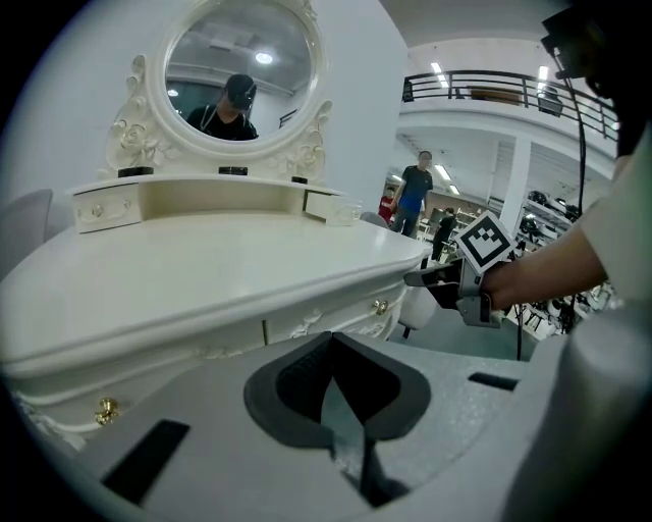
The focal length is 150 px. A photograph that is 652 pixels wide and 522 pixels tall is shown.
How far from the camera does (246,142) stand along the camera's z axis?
1.102 feet

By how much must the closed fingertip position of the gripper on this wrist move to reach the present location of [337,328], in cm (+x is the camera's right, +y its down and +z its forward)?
(0.5, 4.8, 9.9)

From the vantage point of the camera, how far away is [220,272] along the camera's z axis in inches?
4.88

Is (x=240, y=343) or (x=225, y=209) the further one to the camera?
(x=225, y=209)

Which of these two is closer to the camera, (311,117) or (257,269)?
(257,269)

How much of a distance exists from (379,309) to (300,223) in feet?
0.818

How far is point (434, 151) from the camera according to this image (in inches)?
110.43

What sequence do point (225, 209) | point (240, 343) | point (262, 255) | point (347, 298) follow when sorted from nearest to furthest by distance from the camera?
point (240, 343), point (262, 255), point (347, 298), point (225, 209)

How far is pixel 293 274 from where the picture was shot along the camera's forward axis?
0.147 metres

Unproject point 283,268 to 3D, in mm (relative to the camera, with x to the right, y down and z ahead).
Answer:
(-46, 11, 154)

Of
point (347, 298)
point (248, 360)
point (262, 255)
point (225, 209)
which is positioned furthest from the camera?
point (225, 209)

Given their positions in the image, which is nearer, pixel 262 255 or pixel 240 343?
pixel 240 343

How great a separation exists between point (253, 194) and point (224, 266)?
12.53 inches

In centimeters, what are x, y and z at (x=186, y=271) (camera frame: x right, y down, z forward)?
(-13.1, 1.2, 11.2)

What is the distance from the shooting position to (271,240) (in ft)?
0.731

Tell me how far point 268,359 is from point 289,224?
29.0 cm

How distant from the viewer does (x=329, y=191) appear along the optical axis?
0.434 m

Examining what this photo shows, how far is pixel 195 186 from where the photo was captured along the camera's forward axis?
0.837ft

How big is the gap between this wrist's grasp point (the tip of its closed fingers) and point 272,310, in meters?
0.056

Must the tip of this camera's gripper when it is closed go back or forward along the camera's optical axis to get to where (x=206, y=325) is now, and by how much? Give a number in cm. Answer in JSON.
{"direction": "back", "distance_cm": 2.6}

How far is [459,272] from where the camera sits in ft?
0.664

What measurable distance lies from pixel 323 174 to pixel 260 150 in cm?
24.5

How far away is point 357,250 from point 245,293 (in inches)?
7.28

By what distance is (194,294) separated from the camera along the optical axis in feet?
0.301

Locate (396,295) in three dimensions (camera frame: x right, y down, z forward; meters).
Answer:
(0.138, 0.075, 0.292)

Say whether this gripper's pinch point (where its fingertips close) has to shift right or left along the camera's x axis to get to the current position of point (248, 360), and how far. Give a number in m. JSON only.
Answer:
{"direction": "left", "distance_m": 0.050}

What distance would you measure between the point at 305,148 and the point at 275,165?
0.392ft
